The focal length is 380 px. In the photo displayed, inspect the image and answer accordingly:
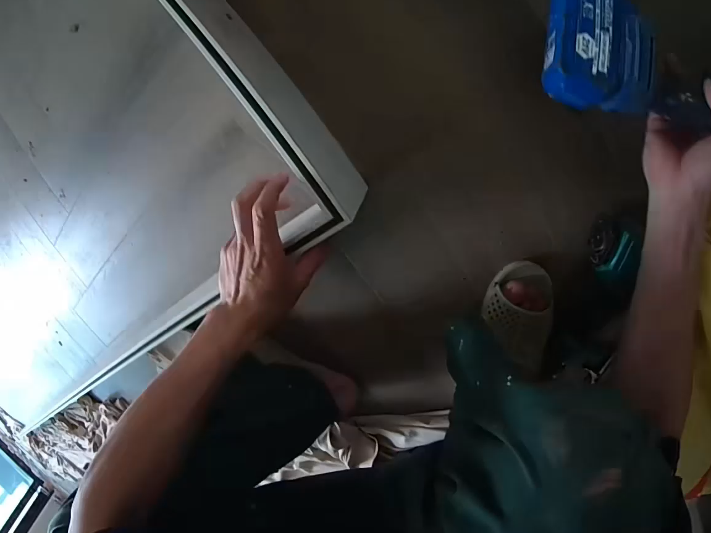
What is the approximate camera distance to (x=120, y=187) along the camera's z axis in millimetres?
482

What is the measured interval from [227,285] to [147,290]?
0.33 metres

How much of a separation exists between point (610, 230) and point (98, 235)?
743 millimetres

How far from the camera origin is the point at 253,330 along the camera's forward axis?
13.77 inches

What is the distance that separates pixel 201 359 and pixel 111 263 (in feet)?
1.31

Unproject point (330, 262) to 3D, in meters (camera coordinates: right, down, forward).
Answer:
(-0.033, -0.005, 0.492)

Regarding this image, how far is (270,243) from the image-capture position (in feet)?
1.10

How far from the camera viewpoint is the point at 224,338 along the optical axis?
0.33m

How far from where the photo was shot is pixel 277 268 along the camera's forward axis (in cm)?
34.7

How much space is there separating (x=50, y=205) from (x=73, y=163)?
0.421 ft

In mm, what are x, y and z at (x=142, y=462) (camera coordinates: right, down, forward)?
(-172, 162, 245)

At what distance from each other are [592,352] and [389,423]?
0.34 metres

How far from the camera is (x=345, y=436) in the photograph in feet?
1.93

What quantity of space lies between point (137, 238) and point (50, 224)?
0.782 feet

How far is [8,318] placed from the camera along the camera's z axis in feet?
2.64

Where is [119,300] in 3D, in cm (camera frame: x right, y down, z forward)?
(-44.3, 6.2, 61.3)

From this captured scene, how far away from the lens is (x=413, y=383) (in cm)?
57.7

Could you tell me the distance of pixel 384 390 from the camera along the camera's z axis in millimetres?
577
